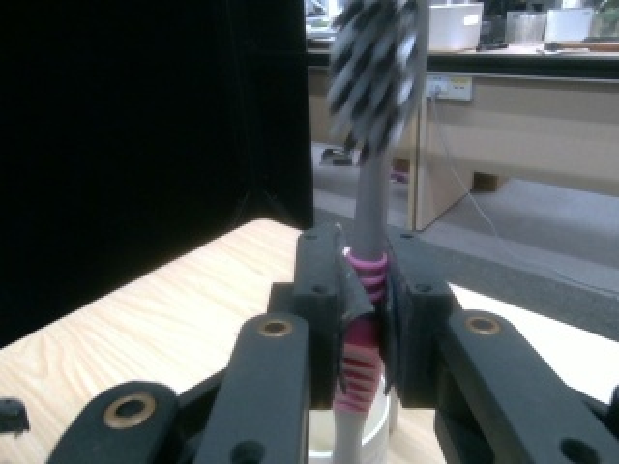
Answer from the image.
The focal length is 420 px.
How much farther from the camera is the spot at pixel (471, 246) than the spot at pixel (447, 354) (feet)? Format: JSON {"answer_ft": 5.1}
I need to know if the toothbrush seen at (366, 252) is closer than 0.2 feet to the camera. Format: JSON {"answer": false}
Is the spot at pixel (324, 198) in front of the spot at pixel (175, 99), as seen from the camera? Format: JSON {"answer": false}
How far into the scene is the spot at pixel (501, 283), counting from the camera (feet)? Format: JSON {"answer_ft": 4.6}
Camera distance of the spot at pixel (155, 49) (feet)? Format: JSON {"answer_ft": 4.1}
